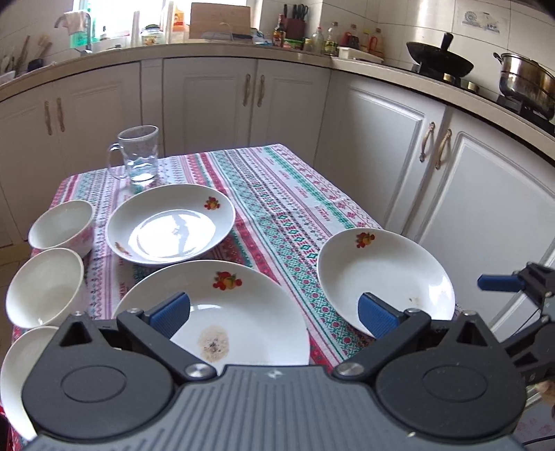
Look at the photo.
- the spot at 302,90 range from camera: 105.5 cm
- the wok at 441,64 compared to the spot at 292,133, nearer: the wok at 441,64
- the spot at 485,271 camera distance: 60.5 cm
